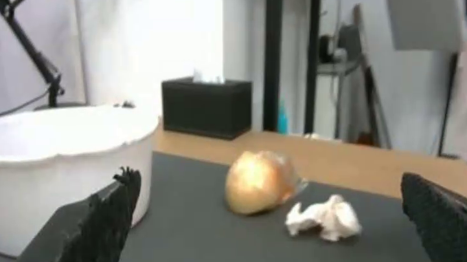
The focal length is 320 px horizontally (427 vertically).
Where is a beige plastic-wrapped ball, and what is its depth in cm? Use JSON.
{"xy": [258, 186], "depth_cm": 42.1}
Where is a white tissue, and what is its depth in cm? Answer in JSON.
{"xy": [335, 215], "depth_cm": 37.7}
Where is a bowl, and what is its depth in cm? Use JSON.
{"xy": [29, 163], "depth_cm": 30.0}
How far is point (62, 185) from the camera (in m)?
0.32
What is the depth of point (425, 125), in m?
2.61
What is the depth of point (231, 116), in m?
0.78
